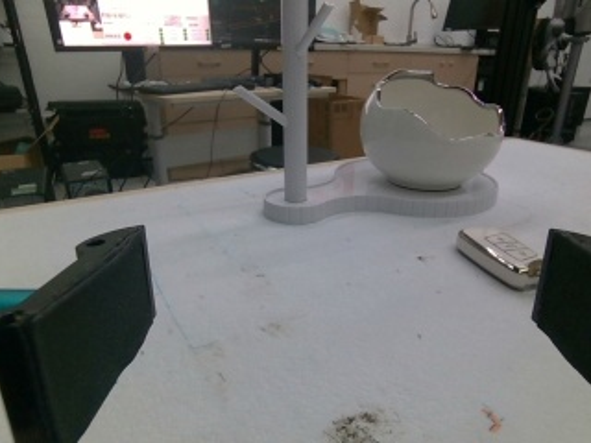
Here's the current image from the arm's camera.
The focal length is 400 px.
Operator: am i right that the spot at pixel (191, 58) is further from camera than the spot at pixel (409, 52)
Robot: no
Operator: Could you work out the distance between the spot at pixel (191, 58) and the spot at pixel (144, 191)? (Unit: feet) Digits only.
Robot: 7.2
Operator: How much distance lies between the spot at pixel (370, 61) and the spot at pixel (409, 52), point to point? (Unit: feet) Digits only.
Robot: 1.2
